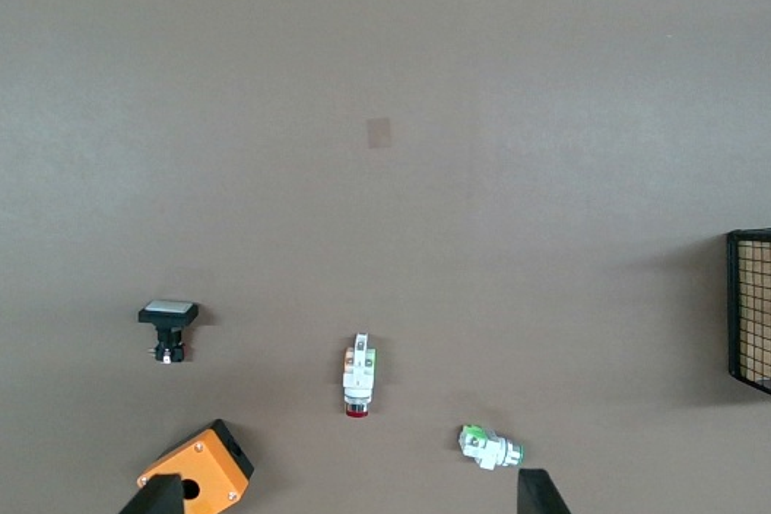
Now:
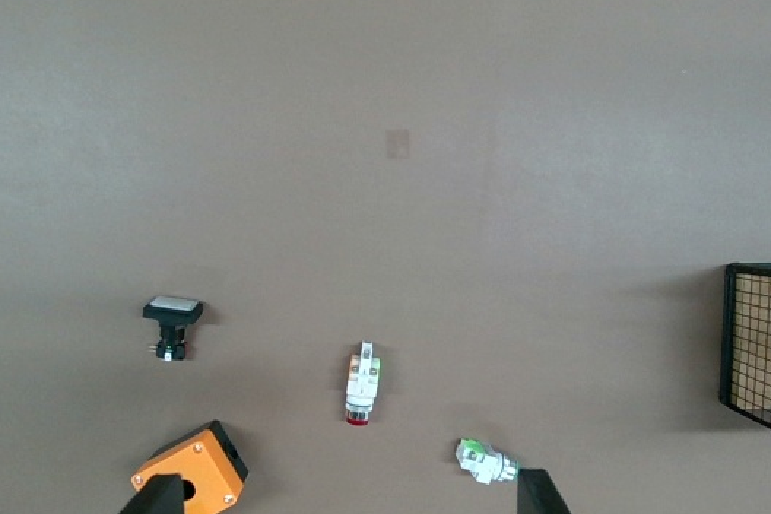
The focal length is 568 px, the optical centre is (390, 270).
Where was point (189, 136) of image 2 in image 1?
[172, 140]
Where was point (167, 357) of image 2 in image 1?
[166, 359]
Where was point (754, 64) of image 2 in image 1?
[743, 23]
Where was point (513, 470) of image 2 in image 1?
[517, 455]
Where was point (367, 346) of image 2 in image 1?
[361, 338]
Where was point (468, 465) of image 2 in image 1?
[470, 451]
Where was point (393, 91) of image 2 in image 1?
[371, 80]
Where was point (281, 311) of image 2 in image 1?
[274, 308]
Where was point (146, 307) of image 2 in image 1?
[141, 312]
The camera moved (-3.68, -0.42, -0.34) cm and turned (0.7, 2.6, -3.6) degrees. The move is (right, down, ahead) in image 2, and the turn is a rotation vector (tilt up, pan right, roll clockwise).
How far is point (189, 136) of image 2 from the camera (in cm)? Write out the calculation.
In image 1: (172, 140)
Lens distortion: small
Without the rotation = (172, 140) rotated by (-0.7, -2.6, 3.6) degrees = (151, 131)
Shift in x = 151 - 189 = -38 px
Pixels from centre = 151 - 390 = -239 px
Depth = (focal length * move right - pixels from centre * move ahead) / shift = (568 * (-3.68) - (-239) * (-0.34)) / (-38) = (-2090.24 - 81.26) / (-38) = -2171.5 / (-38) = 57.1 cm
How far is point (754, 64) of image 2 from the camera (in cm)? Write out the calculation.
In image 1: (743, 23)
Lens distortion: small
Without the rotation = (743, 23) rotated by (-0.7, -2.6, 3.6) degrees = (721, 59)
Shift in x = 721 - 754 = -33 px
Pixels from centre = 721 - 390 = 331 px
Depth = (focal length * move right - pixels from centre * move ahead) / shift = (568 * (-3.68) - 331 * (-0.34)) / (-33) = (-2090.24 - (-112.54)) / (-33) = -1977.7 / (-33) = 59.9 cm
